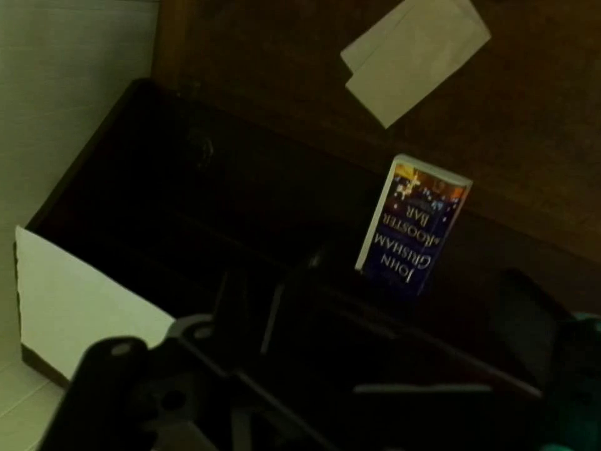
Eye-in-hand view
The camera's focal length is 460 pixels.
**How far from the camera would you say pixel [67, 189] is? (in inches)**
27.9 in.

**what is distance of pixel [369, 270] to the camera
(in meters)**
Pixel [369, 270] sits about 0.711 m away.

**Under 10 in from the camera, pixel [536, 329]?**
Yes

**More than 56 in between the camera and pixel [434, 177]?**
No

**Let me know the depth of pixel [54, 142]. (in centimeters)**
Roughly 118.6 cm.

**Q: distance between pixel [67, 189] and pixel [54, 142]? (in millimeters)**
Around 576 mm.

